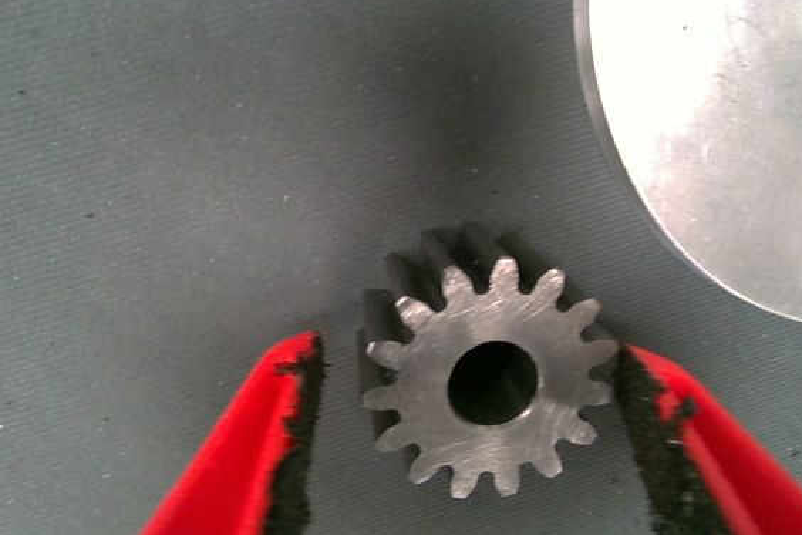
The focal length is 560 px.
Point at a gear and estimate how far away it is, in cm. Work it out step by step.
Pixel: (492, 384)
Endpoints: (444, 465), (537, 278)
Size in the image = √((537 - 444)² + (465 - 278)²) = 209 px
Actual size ≈ 3.3 cm
Depth = focal length × actual size / size in the image = 560 × 3.3 / 209 = 8.8 cm
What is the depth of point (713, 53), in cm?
9.7
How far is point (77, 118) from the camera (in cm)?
9.2
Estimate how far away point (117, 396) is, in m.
0.103
